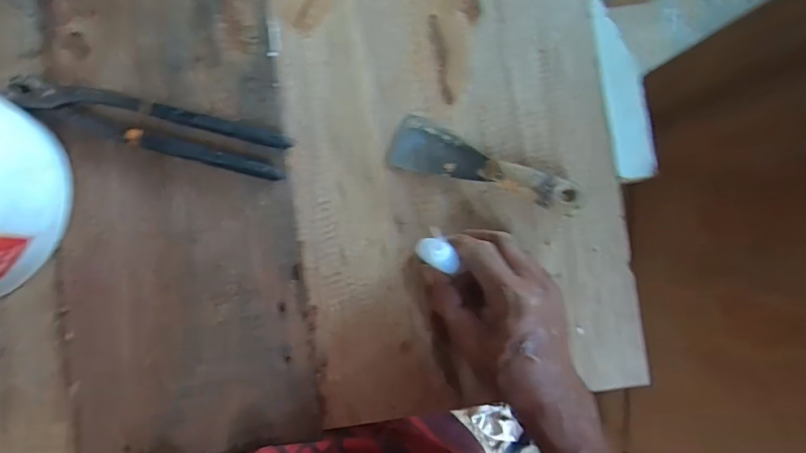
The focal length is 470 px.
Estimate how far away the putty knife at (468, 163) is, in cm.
39.1
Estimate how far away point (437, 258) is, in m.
0.34
